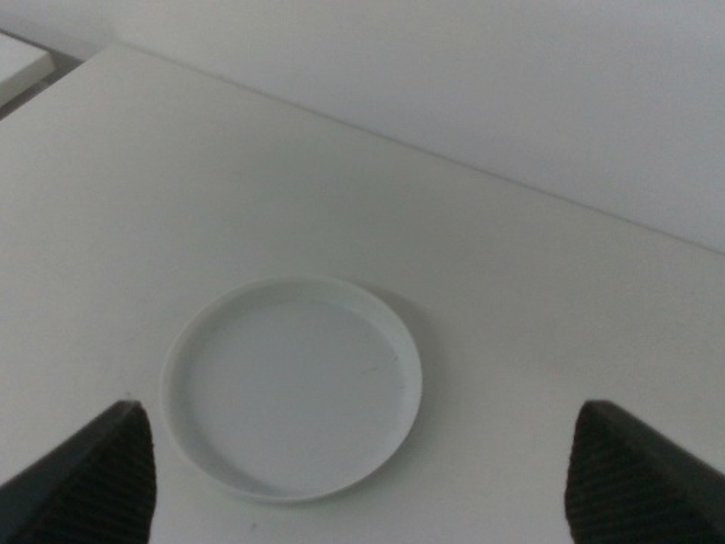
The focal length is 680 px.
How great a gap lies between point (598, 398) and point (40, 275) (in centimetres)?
47.0

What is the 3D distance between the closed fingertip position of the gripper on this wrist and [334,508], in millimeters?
361

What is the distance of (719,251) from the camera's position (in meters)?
0.601

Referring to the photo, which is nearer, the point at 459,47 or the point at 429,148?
the point at 459,47

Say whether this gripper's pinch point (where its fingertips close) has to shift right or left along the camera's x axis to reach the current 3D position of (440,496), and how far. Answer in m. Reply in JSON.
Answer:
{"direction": "right", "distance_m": 0.052}

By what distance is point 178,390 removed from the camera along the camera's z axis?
50.7 cm

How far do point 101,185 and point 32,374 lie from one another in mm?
214

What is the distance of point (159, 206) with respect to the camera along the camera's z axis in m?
0.640

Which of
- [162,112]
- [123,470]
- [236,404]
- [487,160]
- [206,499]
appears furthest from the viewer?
[162,112]

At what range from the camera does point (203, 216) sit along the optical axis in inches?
24.80

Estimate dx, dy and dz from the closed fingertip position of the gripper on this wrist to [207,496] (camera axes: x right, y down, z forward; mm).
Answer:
(-105, 120, 339)

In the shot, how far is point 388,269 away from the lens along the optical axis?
583 millimetres

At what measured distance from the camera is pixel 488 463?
47.8cm

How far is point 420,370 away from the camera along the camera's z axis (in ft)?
1.646

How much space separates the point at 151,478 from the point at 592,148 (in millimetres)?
546

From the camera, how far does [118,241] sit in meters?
0.612

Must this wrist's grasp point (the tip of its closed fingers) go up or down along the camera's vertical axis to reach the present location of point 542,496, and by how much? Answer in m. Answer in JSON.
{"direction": "down", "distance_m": 0.118}

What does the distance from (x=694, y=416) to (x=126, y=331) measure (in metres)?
0.435

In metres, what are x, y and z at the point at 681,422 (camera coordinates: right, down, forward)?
(0.228, 0.107, 0.504)

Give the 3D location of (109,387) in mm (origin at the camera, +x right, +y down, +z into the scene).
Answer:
(-193, 88, 515)

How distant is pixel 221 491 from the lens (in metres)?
0.460

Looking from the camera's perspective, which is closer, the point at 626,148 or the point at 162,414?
the point at 162,414

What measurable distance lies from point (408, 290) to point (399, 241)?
0.055m

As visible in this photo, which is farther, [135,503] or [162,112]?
[162,112]

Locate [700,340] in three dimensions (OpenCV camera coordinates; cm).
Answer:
(26.0, 5.3, 54.5)

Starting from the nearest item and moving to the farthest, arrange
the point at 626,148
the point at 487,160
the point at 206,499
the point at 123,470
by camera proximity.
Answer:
the point at 123,470 → the point at 206,499 → the point at 626,148 → the point at 487,160

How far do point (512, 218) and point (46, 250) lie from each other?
0.419m
